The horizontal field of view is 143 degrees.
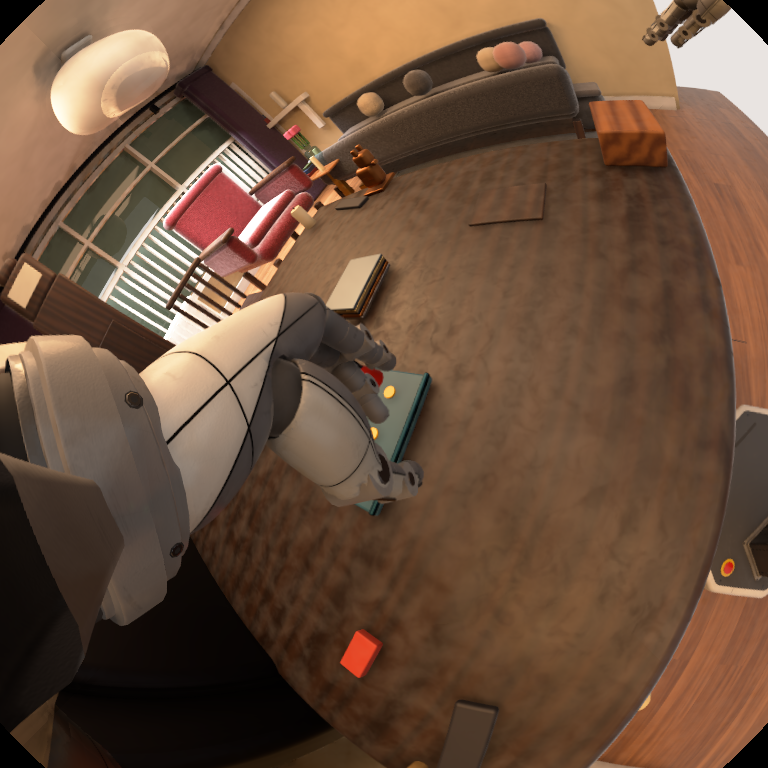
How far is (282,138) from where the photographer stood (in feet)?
10.700

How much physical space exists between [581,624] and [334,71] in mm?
4318

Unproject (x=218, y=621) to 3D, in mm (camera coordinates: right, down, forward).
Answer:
(-327, 470, 420)

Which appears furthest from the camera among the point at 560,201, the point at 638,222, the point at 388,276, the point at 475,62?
the point at 475,62

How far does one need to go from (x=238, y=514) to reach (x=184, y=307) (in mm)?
3125

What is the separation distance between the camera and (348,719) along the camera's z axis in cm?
26.6

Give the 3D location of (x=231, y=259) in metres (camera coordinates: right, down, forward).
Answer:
(-1.370, -1.119, 2.387)

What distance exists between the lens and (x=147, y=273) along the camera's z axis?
8.850ft

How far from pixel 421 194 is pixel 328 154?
2642 millimetres

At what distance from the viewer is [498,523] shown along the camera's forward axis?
0.320 meters

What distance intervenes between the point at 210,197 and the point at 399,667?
12.356 ft

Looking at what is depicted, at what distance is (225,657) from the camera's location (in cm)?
33.1

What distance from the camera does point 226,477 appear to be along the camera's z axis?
0.060m

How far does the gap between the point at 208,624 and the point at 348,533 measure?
368 mm

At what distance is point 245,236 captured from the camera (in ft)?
8.242

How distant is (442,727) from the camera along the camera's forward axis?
209mm

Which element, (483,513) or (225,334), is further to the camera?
(483,513)

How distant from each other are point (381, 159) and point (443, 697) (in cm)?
335.2

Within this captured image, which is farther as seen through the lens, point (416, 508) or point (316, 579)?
point (316, 579)

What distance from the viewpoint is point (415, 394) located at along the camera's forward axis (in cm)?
45.3

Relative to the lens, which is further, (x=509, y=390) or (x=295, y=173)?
(x=295, y=173)

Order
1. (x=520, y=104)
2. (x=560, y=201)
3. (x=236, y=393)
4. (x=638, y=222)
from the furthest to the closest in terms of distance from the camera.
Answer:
(x=520, y=104) → (x=560, y=201) → (x=638, y=222) → (x=236, y=393)

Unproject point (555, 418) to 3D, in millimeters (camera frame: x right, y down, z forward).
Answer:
(207, 42, 333)
